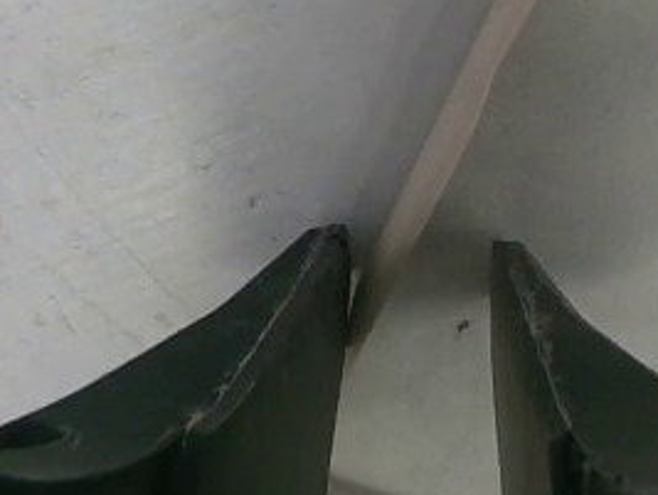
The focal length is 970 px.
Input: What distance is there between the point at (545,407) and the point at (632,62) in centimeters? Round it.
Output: 7
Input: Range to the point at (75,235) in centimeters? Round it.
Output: 15
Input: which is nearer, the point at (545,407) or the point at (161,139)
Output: point at (545,407)
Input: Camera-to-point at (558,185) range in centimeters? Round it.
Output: 15
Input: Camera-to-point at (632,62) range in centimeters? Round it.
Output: 14
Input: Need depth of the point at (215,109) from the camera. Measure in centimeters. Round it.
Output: 14
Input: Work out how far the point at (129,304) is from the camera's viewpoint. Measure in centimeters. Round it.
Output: 16
